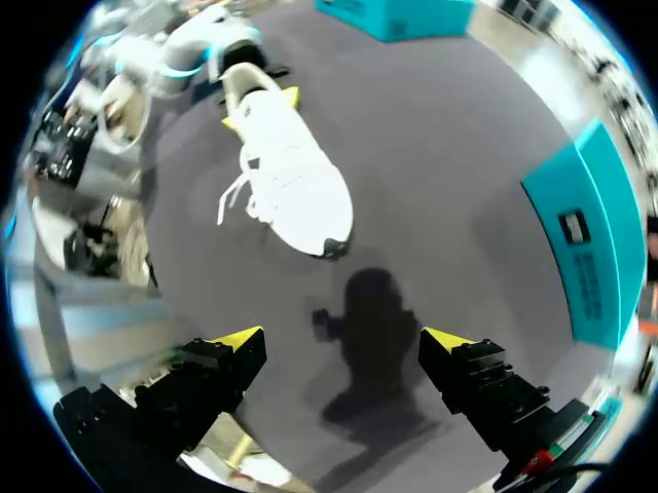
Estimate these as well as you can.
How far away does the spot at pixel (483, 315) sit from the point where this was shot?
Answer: Roughly 0.251 meters from the viewpoint.
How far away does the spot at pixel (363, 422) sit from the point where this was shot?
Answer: Roughly 0.253 meters from the viewpoint.
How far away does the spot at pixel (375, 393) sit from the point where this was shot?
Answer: Roughly 0.255 meters from the viewpoint.
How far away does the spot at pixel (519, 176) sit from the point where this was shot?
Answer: Roughly 0.258 meters from the viewpoint.
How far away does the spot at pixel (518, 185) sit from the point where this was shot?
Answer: Roughly 0.257 meters from the viewpoint.
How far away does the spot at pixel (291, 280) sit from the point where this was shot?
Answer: Roughly 0.275 meters from the viewpoint.
